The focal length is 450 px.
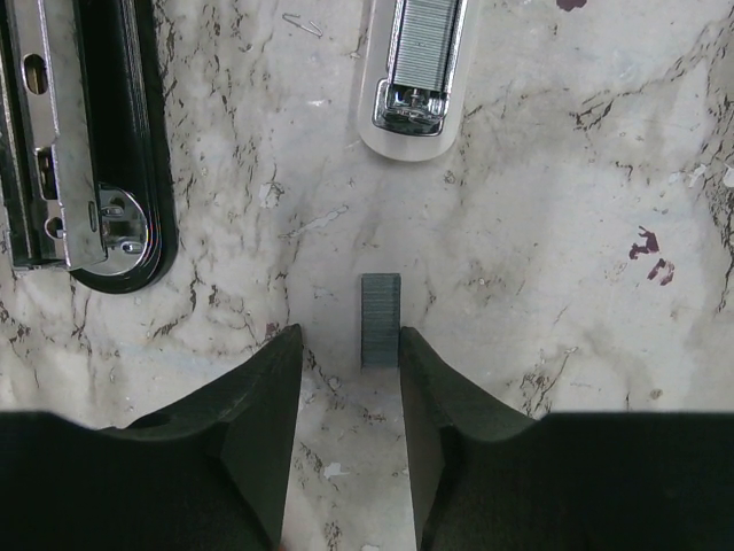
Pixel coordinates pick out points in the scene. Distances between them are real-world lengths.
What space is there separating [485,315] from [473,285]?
0.011m

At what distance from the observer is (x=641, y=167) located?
0.139 m

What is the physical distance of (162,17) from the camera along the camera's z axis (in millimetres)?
130

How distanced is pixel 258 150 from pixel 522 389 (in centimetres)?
11.9

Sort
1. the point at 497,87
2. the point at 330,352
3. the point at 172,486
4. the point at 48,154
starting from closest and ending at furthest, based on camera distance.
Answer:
the point at 172,486
the point at 48,154
the point at 497,87
the point at 330,352

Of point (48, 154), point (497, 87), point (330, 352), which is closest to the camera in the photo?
point (48, 154)

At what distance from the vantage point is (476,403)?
0.084m

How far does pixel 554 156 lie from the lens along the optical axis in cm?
13.9

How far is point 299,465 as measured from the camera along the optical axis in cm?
16.5

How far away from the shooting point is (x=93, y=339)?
154 mm

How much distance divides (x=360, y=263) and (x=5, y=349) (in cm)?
12.8

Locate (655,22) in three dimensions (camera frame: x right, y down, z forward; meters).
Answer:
(0.083, -0.075, 0.129)

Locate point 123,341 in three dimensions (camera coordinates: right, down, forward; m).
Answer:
(-0.085, 0.021, 0.154)

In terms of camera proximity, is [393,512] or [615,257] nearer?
[615,257]

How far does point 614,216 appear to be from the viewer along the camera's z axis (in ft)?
0.469

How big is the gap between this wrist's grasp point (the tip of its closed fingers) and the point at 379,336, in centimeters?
1.0

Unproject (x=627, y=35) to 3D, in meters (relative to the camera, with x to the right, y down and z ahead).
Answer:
(0.075, -0.072, 0.130)

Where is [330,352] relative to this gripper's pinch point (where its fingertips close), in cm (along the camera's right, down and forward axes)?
(-0.7, 0.6, 0.5)

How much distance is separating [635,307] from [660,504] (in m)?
0.139

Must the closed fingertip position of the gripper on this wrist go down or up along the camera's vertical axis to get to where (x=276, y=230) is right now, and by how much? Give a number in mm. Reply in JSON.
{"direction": "up", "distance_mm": 35}

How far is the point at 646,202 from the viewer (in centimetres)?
14.2

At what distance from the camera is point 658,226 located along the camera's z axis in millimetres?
144

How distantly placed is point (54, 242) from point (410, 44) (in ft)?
0.341

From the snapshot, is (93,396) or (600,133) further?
(93,396)

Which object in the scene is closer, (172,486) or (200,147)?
(172,486)

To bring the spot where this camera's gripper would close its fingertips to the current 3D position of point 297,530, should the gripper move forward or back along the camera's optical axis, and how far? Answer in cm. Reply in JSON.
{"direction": "forward", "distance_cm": 2.3}
